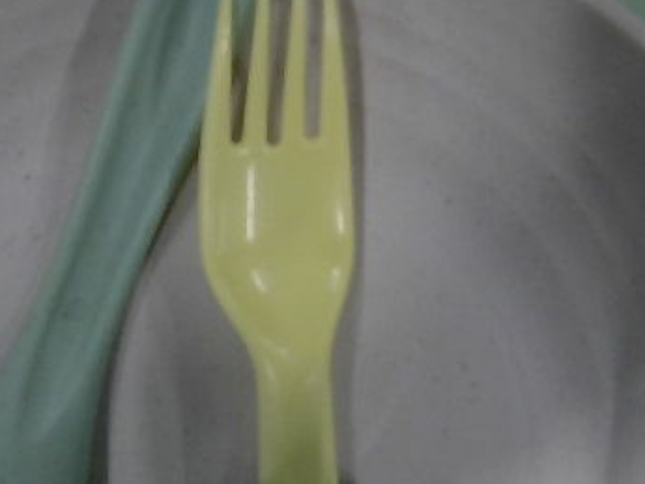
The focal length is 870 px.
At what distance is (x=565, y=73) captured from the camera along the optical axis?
134 millimetres

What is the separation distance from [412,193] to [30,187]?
0.208ft

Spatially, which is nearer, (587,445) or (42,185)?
(42,185)

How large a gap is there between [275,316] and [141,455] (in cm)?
3.7

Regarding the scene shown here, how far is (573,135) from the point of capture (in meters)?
0.140

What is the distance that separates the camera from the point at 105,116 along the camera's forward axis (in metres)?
0.134

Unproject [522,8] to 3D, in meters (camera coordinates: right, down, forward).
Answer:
(0.029, -0.034, 0.129)

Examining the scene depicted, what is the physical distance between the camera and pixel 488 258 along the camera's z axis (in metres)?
0.150

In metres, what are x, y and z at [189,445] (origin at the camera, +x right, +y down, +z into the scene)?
(-0.024, 0.036, 0.153)

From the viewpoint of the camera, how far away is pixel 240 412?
0.153 metres

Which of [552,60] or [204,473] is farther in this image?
[204,473]

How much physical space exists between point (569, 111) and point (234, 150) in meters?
0.052

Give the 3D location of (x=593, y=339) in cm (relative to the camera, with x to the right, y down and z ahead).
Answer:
(4.6, 1.7, 15.4)

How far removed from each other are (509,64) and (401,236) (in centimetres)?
3.3

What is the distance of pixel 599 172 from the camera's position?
5.59 inches

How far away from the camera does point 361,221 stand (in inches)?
5.83

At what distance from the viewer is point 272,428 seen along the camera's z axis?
0.145 meters

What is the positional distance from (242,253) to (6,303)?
0.137ft

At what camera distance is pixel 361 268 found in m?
0.150

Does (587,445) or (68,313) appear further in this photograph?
(587,445)

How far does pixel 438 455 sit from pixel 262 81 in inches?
2.89
